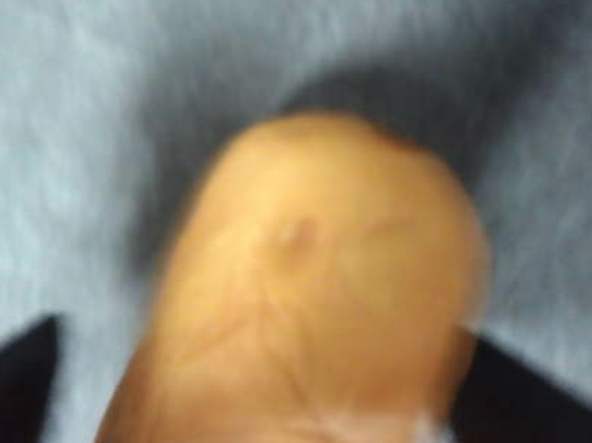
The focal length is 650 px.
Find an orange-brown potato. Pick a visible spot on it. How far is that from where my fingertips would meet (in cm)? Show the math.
Where the fingertips would meet: at (249, 331), depth ≈ 12.3 cm
Orange-brown potato: at (301, 358), depth ≈ 8.7 cm
Forward = object depth − fingertip depth = 8.7 − 12.3 = -3.6 cm
Right of the fingertips ≈ 0.7 cm
Down from the fingertips ≈ -0.5 cm
Total distance = √(forward² + right² + down²) = √((-3.6)² + 0.7² + (-0.5)²) = 3.7 cm
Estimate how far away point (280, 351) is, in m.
0.087
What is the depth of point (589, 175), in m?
0.120
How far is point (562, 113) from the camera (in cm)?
11.9
